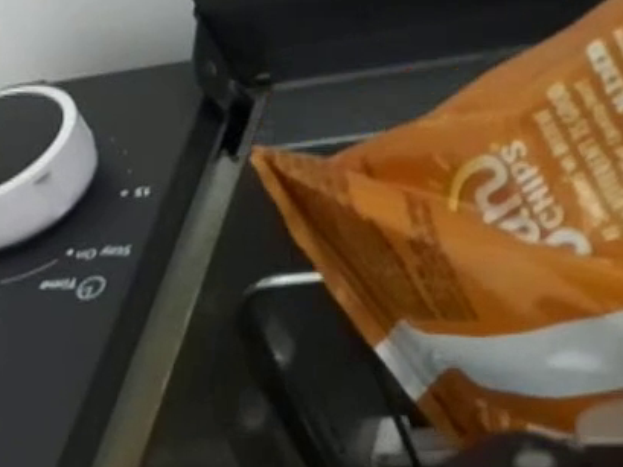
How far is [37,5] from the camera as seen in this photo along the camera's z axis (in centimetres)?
32.5

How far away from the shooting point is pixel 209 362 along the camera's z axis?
0.241 m

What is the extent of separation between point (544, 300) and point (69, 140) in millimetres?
129

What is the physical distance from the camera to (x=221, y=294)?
9.80 inches

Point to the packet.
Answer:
(573, 145)

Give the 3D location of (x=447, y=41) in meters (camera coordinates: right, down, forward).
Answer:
(0.032, -0.045, 0.264)

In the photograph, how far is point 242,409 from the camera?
249 mm

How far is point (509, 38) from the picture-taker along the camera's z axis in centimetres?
25.9

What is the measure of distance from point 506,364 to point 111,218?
0.118 meters

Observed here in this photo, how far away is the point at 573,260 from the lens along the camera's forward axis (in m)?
0.162

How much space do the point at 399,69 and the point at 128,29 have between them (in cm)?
8.9

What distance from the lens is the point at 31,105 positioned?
26.7 centimetres

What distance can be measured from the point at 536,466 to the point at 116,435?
0.402ft

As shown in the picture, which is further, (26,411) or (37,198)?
(37,198)

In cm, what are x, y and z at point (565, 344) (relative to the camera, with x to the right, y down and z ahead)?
(3.8, 1.7, 16.3)

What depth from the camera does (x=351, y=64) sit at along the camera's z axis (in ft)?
0.902
